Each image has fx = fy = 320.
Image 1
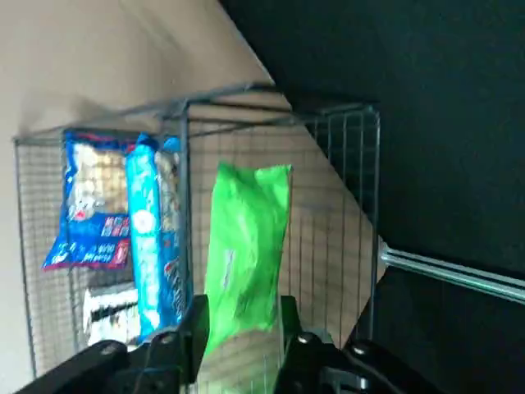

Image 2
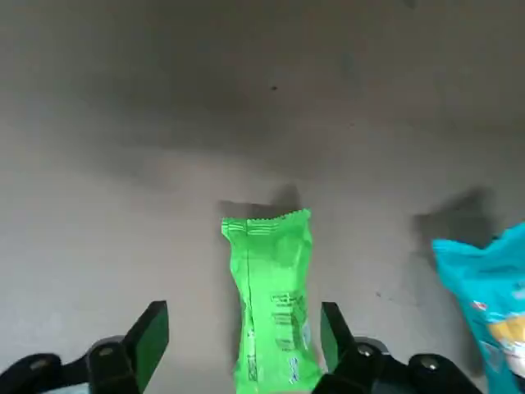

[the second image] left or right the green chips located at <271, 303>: right
